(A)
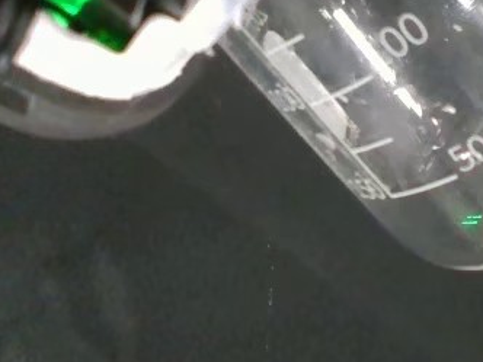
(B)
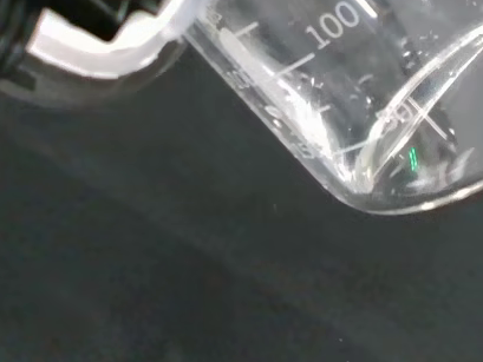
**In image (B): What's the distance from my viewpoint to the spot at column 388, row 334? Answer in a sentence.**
The camera depth at the spot at column 388, row 334 is 26.0 cm.

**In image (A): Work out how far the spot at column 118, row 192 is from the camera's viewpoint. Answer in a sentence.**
The spot at column 118, row 192 lies at roughly 28.8 cm from the camera.

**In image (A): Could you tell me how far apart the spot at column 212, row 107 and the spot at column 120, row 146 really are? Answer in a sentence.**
From the spot at column 212, row 107 to the spot at column 120, row 146 it is 3.4 cm.

